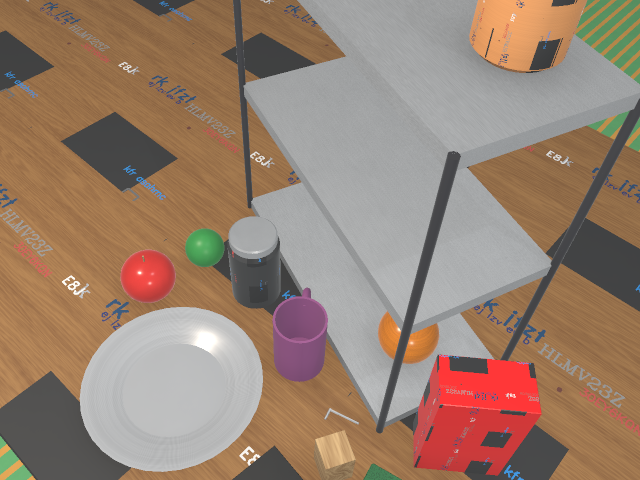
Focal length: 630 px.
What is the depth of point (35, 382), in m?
0.81
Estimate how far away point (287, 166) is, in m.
1.08
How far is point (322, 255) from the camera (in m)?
0.94
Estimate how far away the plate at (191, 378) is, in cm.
75.2
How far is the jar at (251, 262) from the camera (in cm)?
81.9
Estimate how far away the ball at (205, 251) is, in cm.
89.5
